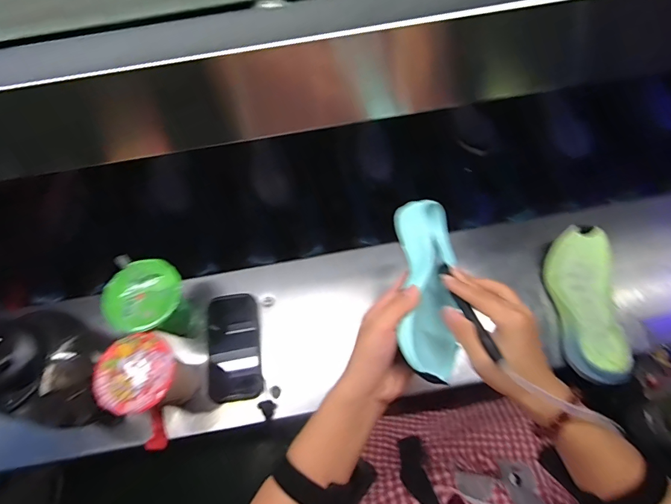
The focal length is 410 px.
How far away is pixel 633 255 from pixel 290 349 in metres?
0.58

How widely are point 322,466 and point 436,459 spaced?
0.835ft

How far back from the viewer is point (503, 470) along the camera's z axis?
50.9cm

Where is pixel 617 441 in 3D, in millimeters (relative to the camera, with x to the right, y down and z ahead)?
(239, 161, 349)

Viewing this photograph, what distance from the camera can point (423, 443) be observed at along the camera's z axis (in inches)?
23.56

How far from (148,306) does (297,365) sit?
0.24 meters

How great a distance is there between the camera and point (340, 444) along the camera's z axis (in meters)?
0.36

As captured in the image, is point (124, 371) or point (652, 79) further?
point (652, 79)

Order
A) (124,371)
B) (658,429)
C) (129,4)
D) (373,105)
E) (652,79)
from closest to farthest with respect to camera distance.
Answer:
(129,4) < (124,371) < (373,105) < (658,429) < (652,79)

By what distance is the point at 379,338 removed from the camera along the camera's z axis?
0.37 meters

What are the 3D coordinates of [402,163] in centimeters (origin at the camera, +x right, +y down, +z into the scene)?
(12.5, -16.6, 77.4)

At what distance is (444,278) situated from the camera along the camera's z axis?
1.340 ft

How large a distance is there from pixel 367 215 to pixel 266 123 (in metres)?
0.29

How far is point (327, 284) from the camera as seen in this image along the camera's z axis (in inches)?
26.83

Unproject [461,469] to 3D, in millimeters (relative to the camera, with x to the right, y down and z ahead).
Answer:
(150, 259, 490)

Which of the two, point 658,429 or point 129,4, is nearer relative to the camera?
point 129,4

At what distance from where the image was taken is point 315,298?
2.220 ft

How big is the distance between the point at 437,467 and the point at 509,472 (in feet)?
0.28

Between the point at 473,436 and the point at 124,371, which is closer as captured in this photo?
the point at 124,371

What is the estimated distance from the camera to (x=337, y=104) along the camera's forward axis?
55.8 centimetres

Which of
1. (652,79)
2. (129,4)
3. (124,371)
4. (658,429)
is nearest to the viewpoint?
(129,4)

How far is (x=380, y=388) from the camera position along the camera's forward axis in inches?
14.63

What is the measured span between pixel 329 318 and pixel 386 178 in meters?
0.29
